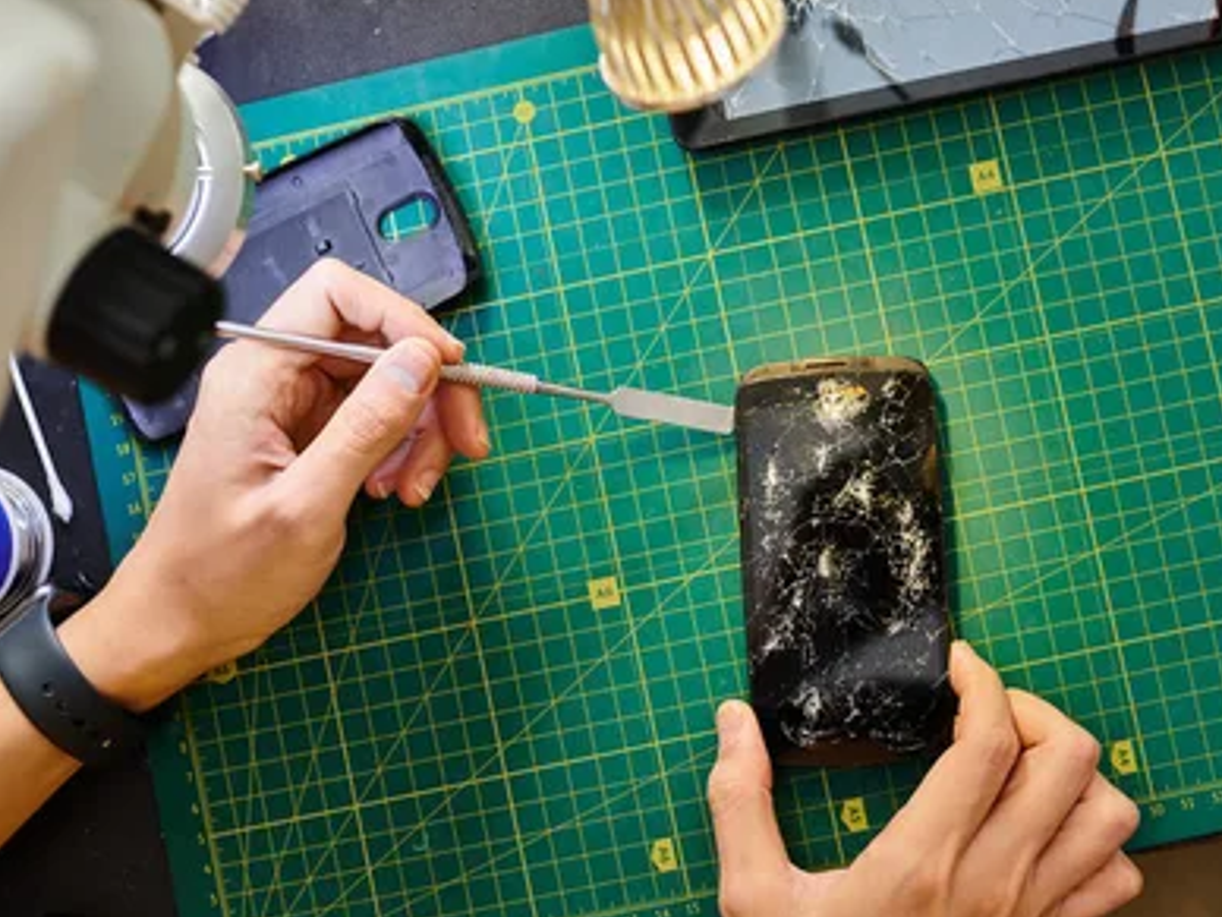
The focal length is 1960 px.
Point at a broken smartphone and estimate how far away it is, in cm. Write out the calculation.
Position in the image: (845, 559)
Edges: (833, 360), (858, 764)
Size in the image = √((858 - 833)² + (764 - 360)²) = 405 px
True size ≈ 13.3 cm
Distance = focal length · true size / size in the image = 1960 · 13.3 / 405 = 64.4 cm
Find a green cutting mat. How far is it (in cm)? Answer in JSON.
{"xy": [1088, 496], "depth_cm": 65.3}
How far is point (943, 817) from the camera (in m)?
0.613
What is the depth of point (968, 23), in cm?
64.5
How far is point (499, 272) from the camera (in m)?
0.669
